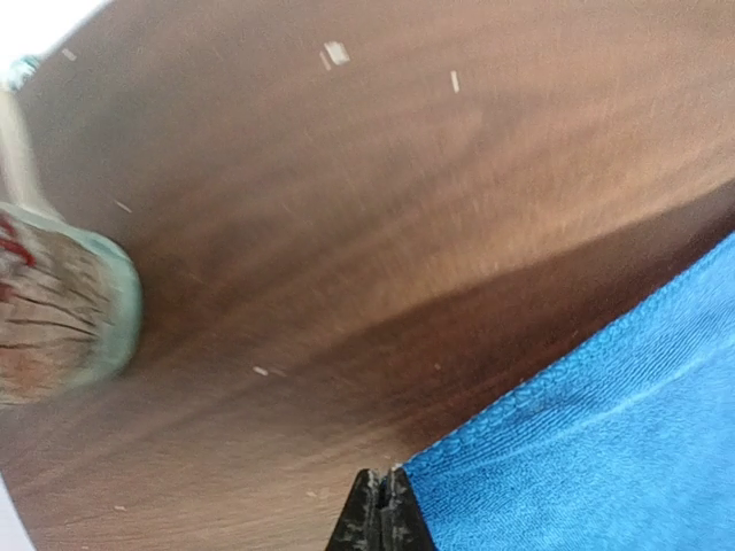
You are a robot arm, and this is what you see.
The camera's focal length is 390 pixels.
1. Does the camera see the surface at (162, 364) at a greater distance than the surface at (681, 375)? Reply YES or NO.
YES
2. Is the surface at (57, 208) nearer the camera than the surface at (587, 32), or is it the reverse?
surface at (587, 32)
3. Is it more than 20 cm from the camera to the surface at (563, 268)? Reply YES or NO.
NO
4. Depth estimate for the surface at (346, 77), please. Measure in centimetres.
15.1
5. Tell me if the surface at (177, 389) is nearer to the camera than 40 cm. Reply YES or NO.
YES
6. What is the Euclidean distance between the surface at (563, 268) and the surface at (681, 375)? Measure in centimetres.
7.2
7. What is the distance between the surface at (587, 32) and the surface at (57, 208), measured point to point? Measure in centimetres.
30.1
